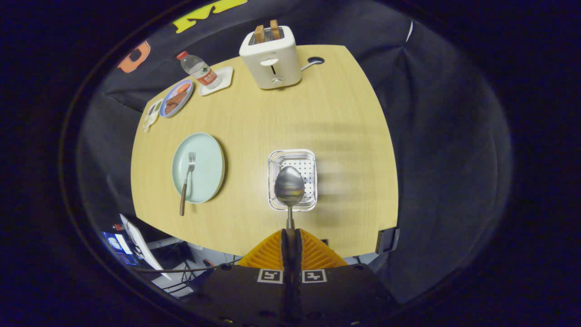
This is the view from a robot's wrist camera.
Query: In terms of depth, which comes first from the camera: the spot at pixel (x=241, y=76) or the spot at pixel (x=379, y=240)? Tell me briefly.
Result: The spot at pixel (x=379, y=240) is closest.
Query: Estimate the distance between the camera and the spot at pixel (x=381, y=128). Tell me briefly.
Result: 31.5cm from the camera.
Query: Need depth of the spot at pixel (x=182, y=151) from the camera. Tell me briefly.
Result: Its depth is about 34.1cm.
